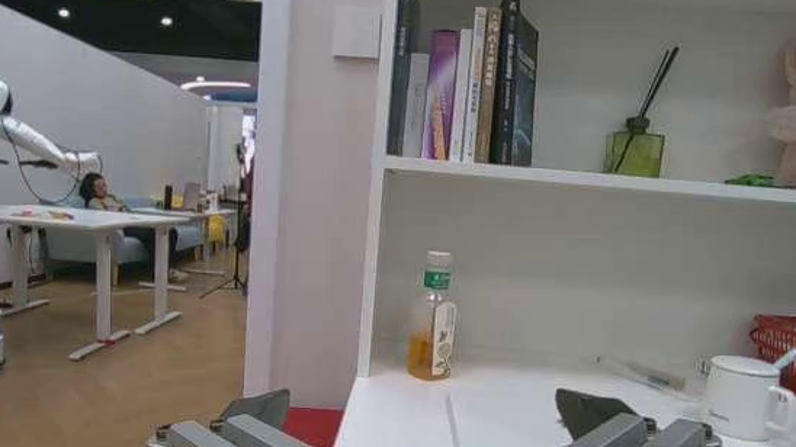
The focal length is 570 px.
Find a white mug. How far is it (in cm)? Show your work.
Pixel: (745, 402)
Edges: (744, 439), (758, 360)
Size in pixels = sqrt((758 - 744)^2 + (439 - 360)^2) = 80 px
Real size: about 10.8 cm
Depth = focal length * real size / size in pixels = 570 * 10.8 / 80 = 77.0 cm
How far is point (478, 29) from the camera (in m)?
0.852
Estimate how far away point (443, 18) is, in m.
1.034
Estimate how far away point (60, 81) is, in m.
4.768
